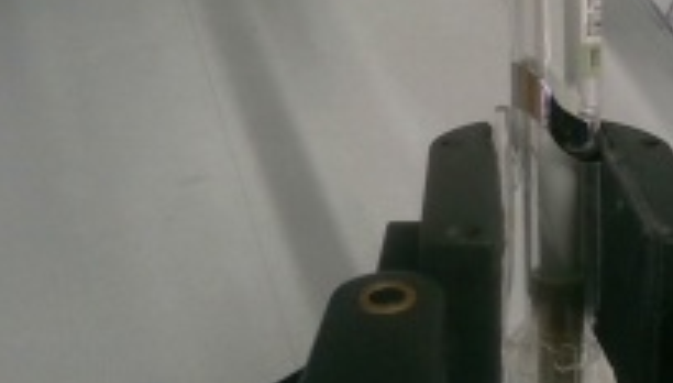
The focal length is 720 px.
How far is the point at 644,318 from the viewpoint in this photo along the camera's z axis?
68 millimetres

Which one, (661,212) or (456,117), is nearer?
(661,212)

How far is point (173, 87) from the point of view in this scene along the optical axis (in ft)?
0.66

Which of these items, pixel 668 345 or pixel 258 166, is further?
pixel 258 166

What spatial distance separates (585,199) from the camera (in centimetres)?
7.6

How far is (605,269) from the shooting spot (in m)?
0.08

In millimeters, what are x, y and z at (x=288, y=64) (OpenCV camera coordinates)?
(-12, -36, 204)

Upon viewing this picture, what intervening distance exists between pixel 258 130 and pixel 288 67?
0.074 ft

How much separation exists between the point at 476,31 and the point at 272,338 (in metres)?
0.11

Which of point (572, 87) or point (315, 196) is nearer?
point (572, 87)

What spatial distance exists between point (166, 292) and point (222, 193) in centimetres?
2.7

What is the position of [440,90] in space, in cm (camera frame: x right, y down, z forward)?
(2.9, -2.8, 20.0)

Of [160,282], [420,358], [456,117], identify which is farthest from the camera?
[456,117]

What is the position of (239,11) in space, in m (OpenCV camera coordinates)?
(-0.027, -0.052, 0.215)

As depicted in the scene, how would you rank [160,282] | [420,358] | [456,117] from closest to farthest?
1. [420,358]
2. [160,282]
3. [456,117]

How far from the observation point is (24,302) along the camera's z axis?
17.1cm

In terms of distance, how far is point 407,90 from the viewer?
20.0cm

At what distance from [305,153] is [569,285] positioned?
4.63 inches

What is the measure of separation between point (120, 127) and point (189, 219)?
0.03 meters

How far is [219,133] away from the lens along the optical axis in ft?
0.63

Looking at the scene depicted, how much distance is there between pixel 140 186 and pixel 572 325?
0.13 m

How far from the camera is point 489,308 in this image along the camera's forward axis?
73mm

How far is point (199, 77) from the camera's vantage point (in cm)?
20.2
